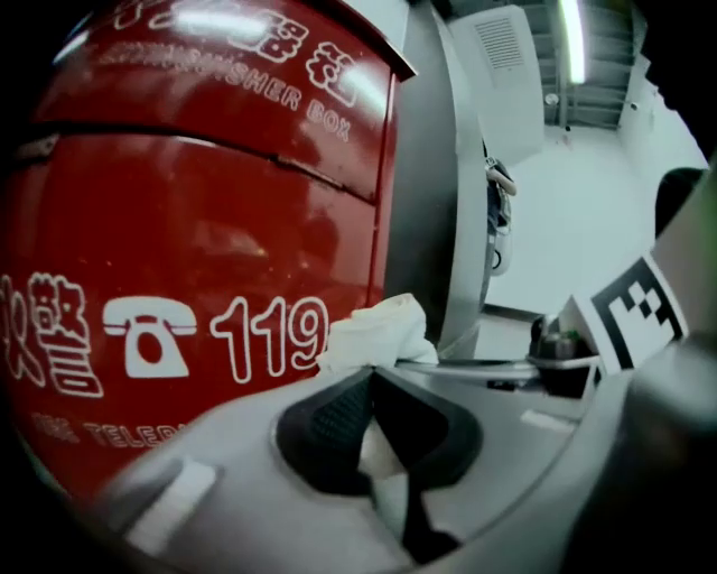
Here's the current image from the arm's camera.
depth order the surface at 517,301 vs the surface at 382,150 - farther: The surface at 517,301.
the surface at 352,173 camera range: 4.4 inches.
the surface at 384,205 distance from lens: 5.6 inches.
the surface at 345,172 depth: 4.3 inches.
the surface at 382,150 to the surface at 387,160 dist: 0.4 inches.
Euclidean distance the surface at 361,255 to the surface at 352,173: 2.5 inches.
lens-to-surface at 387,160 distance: 5.3 inches.
